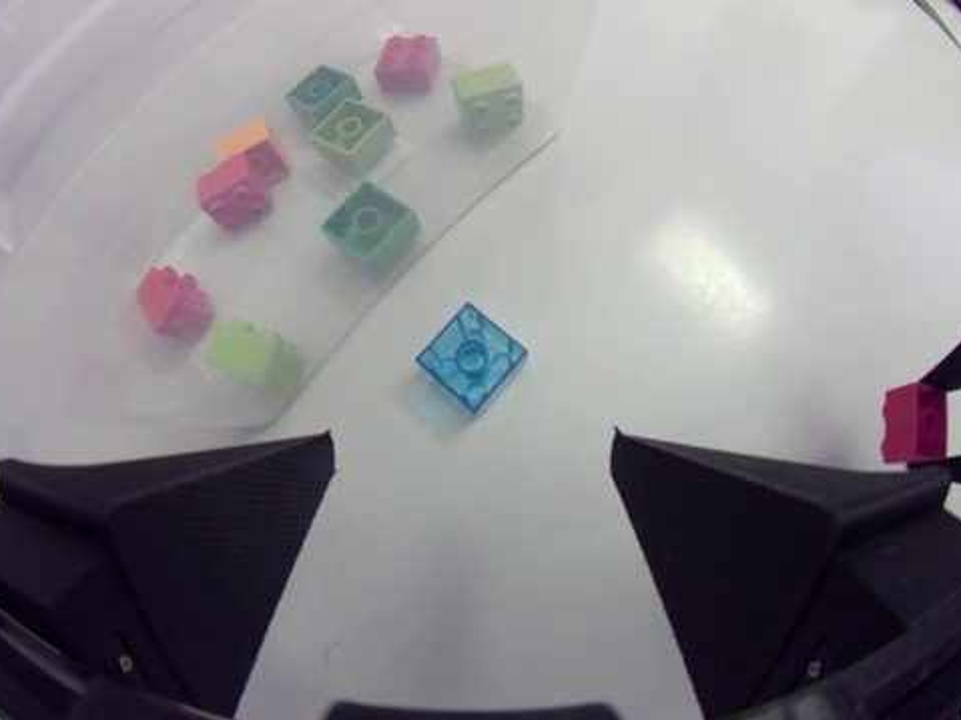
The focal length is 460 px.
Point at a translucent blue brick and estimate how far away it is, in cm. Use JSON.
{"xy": [474, 353], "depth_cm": 17.7}
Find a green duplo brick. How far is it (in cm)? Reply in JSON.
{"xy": [326, 87], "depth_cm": 8.1}
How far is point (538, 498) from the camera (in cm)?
17.8
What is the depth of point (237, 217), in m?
0.089
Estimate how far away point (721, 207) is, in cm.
20.9
